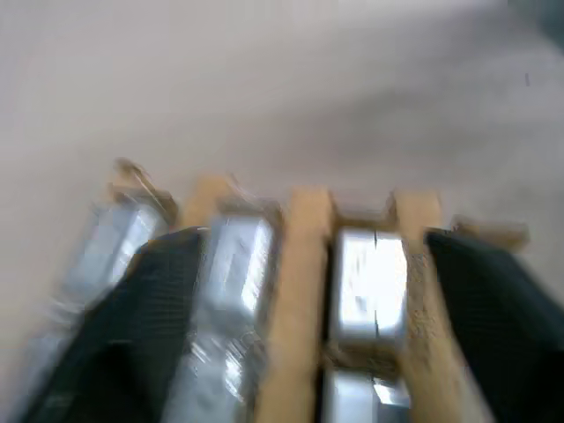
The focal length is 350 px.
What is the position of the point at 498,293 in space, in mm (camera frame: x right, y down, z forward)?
(42, 15, 67)

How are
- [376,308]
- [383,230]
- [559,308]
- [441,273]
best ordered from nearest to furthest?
[559,308], [441,273], [376,308], [383,230]

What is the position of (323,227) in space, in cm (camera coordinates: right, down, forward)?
(1.7, 0.6, 14.2)

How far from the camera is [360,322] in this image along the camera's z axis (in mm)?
114

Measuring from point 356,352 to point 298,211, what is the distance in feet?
0.201

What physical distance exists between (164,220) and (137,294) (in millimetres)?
86

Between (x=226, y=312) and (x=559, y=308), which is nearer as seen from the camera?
(x=559, y=308)

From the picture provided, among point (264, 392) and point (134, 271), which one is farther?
point (264, 392)

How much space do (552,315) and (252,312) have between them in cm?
8.3

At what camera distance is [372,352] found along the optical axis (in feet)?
0.364

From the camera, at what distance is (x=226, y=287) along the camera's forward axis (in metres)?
0.123

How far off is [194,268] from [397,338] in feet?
0.219

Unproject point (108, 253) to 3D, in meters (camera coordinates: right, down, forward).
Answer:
(-0.068, 0.015, 0.136)

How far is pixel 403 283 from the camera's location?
120mm

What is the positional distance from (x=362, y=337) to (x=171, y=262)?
6.7cm

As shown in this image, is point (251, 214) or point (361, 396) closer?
point (361, 396)

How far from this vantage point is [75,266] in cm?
13.7

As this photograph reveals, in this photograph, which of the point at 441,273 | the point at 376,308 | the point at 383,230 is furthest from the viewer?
the point at 383,230

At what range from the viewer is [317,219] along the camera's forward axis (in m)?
0.145

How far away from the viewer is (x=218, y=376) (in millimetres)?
108

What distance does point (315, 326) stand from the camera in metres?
0.122

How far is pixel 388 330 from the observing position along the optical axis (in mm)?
111

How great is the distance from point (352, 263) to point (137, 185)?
103 mm
